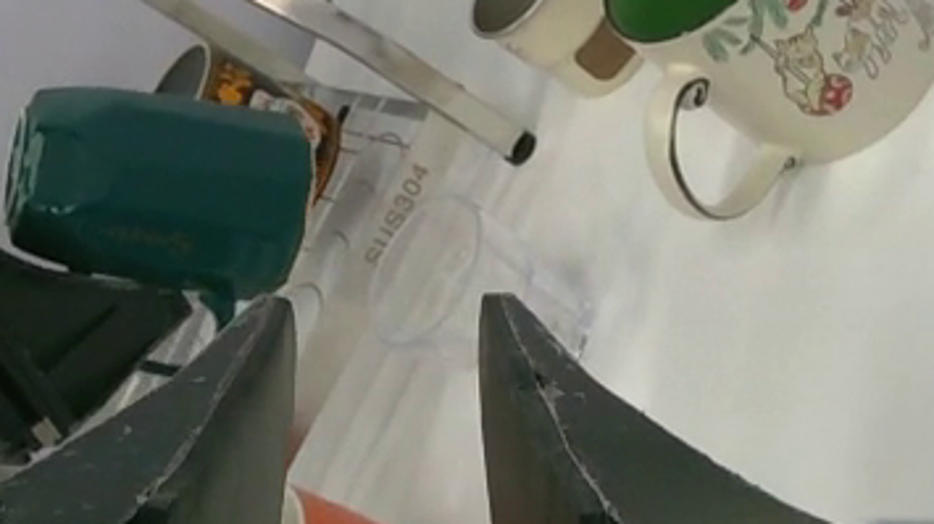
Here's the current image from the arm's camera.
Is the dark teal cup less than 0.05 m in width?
no
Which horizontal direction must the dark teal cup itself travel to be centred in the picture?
right
